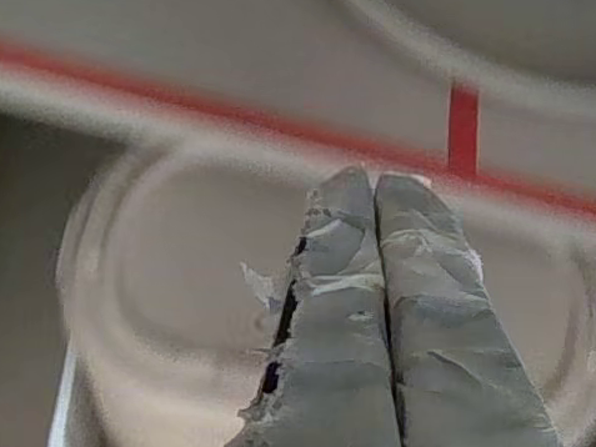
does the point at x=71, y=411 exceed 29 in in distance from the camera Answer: No.
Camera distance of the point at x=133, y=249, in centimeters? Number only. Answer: 32.6
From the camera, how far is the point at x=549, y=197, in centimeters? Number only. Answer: 25.1
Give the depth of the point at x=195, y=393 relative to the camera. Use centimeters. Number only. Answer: 30.5
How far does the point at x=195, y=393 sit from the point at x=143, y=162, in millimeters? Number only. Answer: 103
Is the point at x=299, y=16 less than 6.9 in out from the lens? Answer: No.
